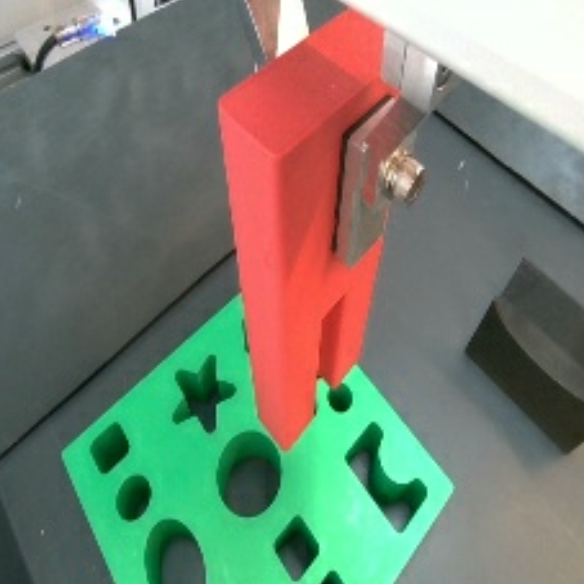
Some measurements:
So how far away from us is the point at (x=513, y=289) in this picture?
A: 0.281 metres
B: 0.451 metres
Answer: B: 0.451 metres
Which one is deeper in the image, the point at (x=261, y=358) or the point at (x=538, y=400)?
A: the point at (x=261, y=358)
B: the point at (x=538, y=400)
Answer: B: the point at (x=538, y=400)
Judging from the image, how far is the point at (x=261, y=358) from the point at (x=513, y=289)?
A: 0.262 metres
B: 0.376 metres
Answer: B: 0.376 metres
what is distance of the point at (x=212, y=436) to the camera
A: 0.171 metres
B: 0.086 metres
C: 0.044 metres
D: 0.339 metres
Answer: D: 0.339 metres
Work out which of the point at (x=57, y=538) and the point at (x=389, y=302) is closer to the camera.
A: the point at (x=389, y=302)
B: the point at (x=57, y=538)
Answer: B: the point at (x=57, y=538)
What depth does the camera see the point at (x=91, y=299) at?
A: 0.871 metres
B: 0.402 metres
C: 0.185 metres
D: 0.085 metres
Answer: B: 0.402 metres
